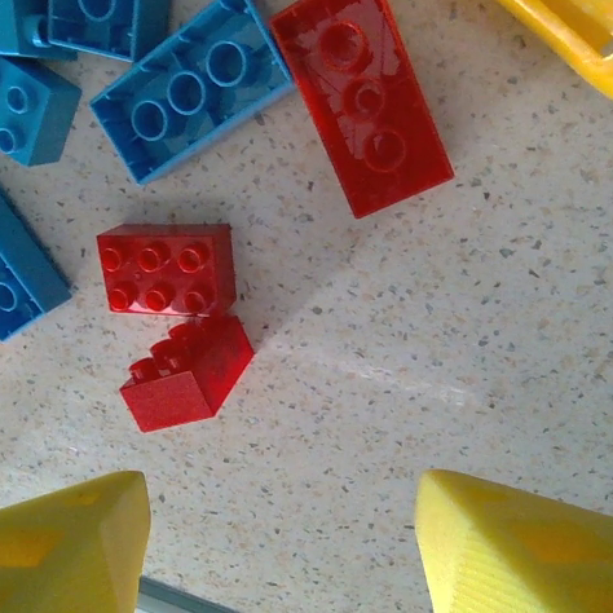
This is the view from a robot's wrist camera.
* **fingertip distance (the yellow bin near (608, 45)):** 13 centimeters
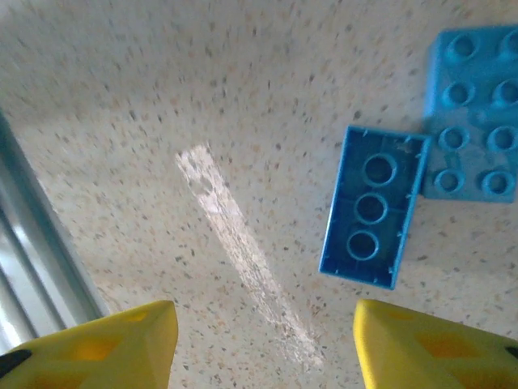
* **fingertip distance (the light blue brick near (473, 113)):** 10 centimeters
